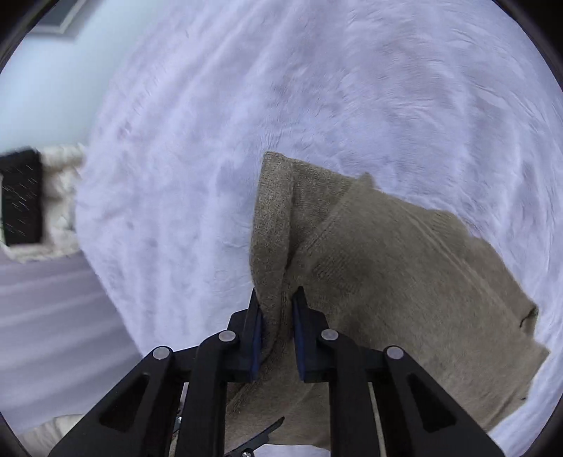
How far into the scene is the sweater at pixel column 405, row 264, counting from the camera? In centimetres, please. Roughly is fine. About 13 cm
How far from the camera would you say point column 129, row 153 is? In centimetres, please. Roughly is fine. About 28 cm
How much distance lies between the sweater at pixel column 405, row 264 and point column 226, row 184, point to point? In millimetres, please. About 167 mm
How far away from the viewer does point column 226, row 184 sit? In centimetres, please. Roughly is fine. About 20 cm
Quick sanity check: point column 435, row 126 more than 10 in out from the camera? No
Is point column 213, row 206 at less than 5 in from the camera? No
